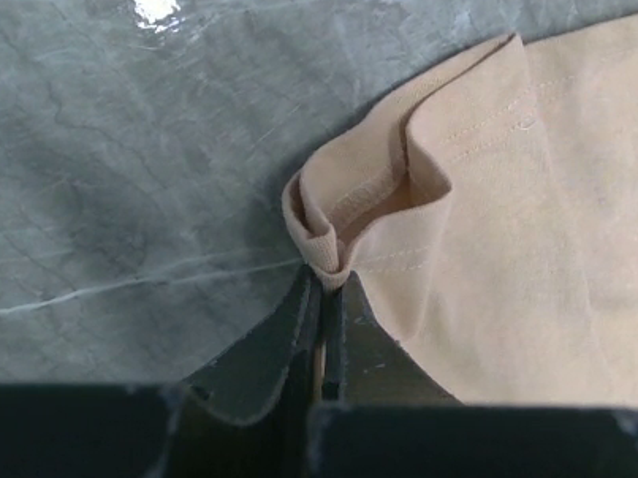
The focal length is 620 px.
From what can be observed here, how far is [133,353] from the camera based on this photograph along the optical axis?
165mm

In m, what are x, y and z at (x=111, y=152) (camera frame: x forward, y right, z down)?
(0.146, -0.048, -0.020)

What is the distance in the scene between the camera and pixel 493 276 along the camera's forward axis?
0.612ft

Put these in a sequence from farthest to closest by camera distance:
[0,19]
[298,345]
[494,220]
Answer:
[494,220] > [0,19] > [298,345]

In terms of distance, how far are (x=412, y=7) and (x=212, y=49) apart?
0.056 m

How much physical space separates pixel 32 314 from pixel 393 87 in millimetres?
108

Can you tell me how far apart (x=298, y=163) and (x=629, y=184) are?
11.5 centimetres

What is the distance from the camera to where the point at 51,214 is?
0.477 feet

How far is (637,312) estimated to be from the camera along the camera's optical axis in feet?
0.736

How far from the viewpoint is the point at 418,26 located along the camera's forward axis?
16.7 centimetres

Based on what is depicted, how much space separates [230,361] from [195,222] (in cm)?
7.5

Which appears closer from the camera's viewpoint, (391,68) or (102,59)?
(102,59)

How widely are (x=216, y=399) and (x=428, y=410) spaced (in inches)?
1.80

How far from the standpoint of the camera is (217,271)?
16.7cm

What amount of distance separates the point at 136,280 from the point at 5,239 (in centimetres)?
3.1

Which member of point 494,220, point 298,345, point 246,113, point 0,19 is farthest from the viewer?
point 494,220

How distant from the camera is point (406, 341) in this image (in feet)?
0.591

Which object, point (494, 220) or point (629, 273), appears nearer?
point (494, 220)

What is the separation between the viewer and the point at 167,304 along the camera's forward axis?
164 mm

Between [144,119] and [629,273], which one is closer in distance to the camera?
[144,119]

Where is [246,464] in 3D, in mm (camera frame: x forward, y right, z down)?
(48, -5, 17)

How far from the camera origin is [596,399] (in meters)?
0.228

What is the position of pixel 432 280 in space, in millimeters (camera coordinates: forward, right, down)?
(177, 33, 12)
